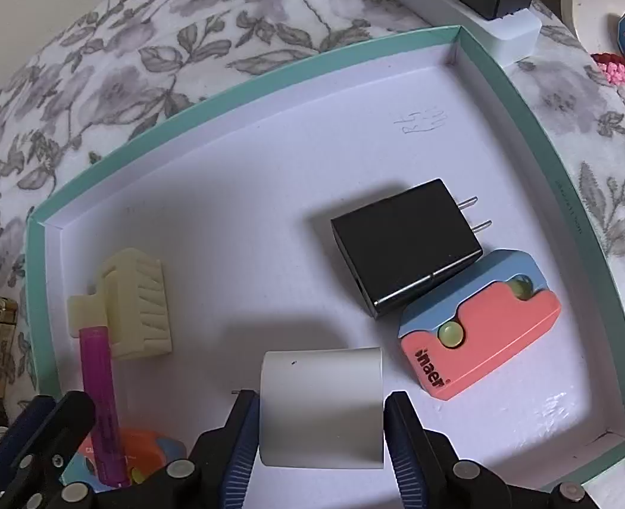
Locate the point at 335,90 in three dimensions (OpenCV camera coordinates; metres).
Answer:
(0.013, -0.094, 0.195)

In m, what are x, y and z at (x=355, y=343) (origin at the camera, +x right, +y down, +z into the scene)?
(0.019, 0.040, 0.160)

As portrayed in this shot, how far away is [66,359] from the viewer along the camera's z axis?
18.5cm

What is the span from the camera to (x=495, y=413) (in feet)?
0.457

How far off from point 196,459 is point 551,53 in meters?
0.290

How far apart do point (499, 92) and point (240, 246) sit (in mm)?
157

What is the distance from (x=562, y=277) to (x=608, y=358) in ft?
0.150

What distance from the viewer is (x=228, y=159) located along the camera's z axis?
0.197 metres

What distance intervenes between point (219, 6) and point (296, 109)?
149mm

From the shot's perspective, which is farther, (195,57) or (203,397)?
(195,57)

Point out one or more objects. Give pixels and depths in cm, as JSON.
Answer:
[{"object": "teal-rimmed white tray", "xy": [550, 170], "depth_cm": 14.3}, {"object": "white charger", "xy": [321, 409], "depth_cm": 10.9}, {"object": "coral-and-blue case", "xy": [479, 343], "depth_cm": 13.0}, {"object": "black charger", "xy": [405, 248], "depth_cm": 13.7}, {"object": "purple lighter", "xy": [101, 397], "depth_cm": 14.3}]

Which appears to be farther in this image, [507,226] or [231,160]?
[231,160]

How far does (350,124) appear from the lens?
0.189 m

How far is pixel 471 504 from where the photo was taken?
2.26 inches

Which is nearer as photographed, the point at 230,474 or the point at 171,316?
the point at 230,474

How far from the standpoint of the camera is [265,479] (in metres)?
0.150

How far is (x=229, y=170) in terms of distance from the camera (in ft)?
0.641

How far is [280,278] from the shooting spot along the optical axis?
0.174m
